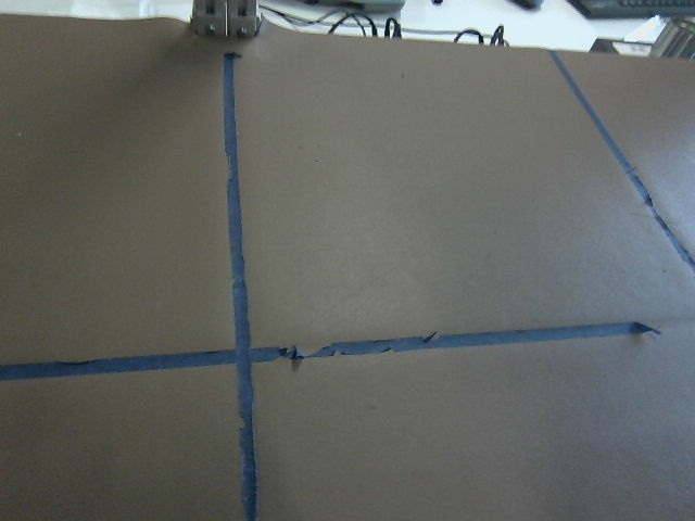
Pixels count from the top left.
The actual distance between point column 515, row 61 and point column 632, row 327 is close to 14 in.
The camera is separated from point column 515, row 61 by 24 in.
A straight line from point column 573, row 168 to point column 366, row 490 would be 15 in long.
